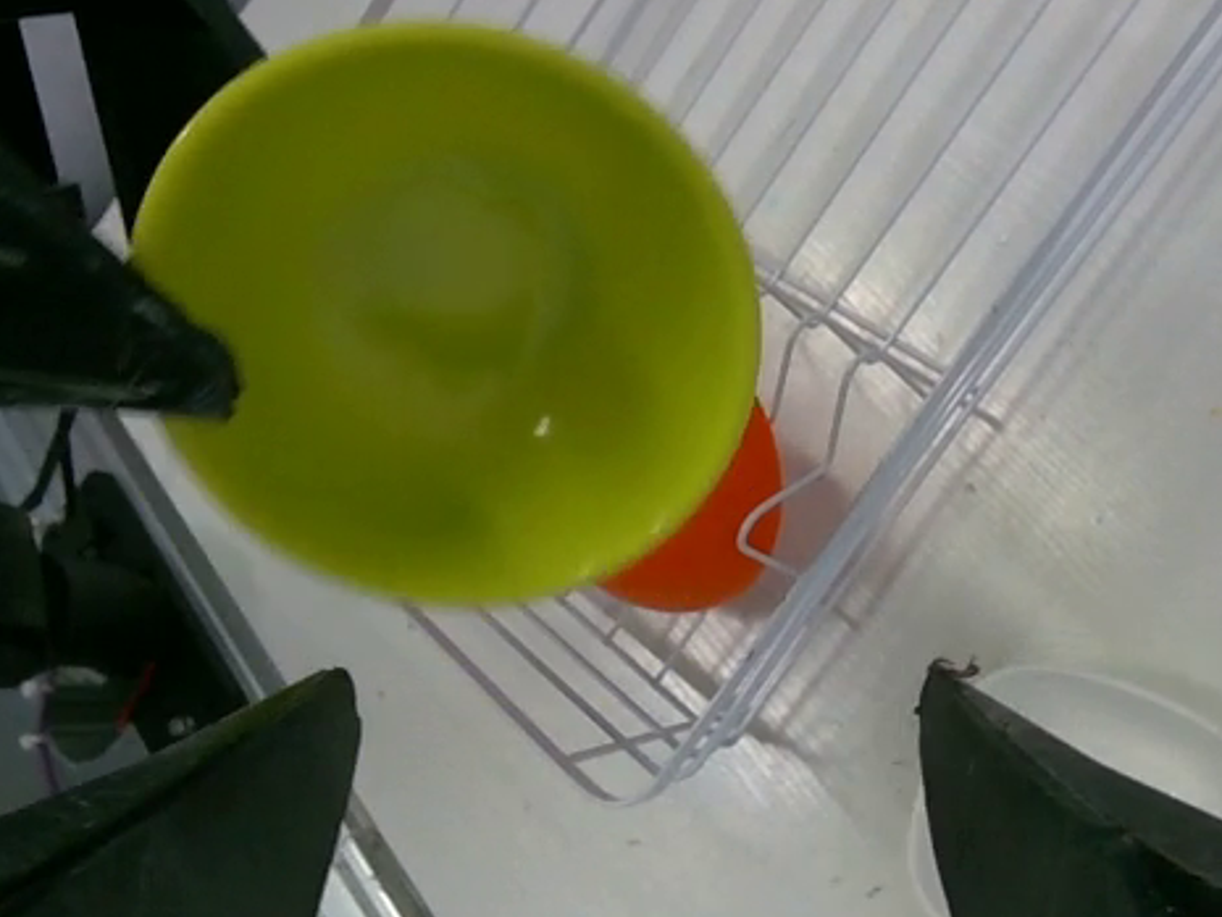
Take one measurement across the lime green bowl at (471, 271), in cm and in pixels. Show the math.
Real size ≈ 10.3 cm
Opposite edges: (394, 27), (512, 601)
Size in pixels = √((512 - 394)² + (601 - 27)²) = 586 px
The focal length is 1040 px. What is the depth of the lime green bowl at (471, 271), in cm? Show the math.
Distance = focal length × real size / size in pixels = 1040 × 10.3 / 586 = 18.3 cm
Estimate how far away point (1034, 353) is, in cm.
40.9
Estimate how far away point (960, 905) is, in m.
0.128
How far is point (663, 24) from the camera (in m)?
0.506
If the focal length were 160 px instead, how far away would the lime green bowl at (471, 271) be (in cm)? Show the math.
Distance = focal length × real size / size in pixels = 160 × 10.3 / 586 = 2.8 cm
